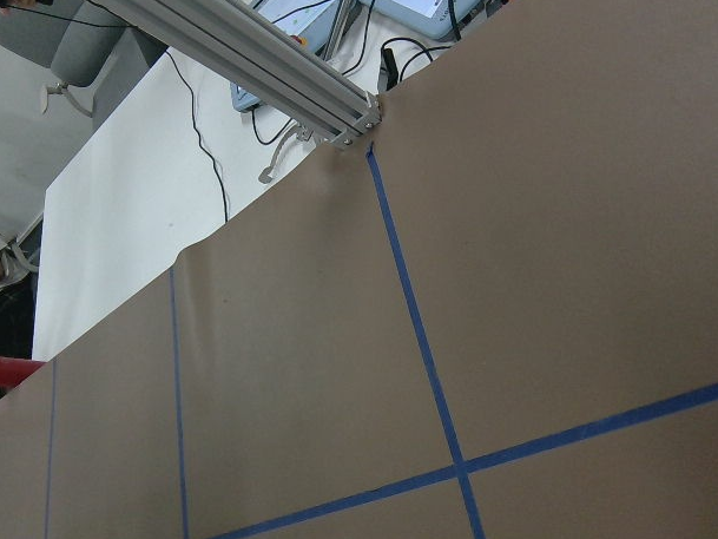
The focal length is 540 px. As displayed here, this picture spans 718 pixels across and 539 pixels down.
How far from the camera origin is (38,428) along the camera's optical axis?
40.21 inches

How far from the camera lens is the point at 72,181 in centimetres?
150.4

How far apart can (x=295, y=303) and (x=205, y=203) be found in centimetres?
46.8

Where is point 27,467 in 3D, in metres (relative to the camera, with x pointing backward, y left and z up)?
(-1.012, 0.621, -0.372)

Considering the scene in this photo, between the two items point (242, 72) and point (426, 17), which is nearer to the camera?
point (242, 72)

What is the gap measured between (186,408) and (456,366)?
413 millimetres

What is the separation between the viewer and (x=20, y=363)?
47.37 inches

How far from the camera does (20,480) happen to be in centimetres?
102.2

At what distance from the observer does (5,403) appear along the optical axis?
116.2 centimetres

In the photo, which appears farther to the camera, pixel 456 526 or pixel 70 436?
pixel 70 436

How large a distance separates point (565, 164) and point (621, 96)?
0.222 feet

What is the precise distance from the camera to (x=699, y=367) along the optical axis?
1.199 feet

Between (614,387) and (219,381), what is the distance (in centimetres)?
47.5

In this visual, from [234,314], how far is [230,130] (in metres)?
0.459

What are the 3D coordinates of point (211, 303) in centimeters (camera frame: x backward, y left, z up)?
(-74.6, 20.2, -4.7)

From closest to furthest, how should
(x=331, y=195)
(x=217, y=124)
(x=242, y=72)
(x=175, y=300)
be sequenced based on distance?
1. (x=242, y=72)
2. (x=331, y=195)
3. (x=175, y=300)
4. (x=217, y=124)

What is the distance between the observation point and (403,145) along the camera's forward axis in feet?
1.912

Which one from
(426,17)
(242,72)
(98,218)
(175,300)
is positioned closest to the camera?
(242,72)

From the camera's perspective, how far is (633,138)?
0.428 meters

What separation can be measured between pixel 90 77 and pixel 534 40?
2.450 meters

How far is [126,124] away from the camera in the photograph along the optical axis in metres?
1.350

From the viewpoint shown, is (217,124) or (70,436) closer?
(70,436)

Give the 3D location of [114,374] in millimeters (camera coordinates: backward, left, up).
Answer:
(-879, 396, -170)
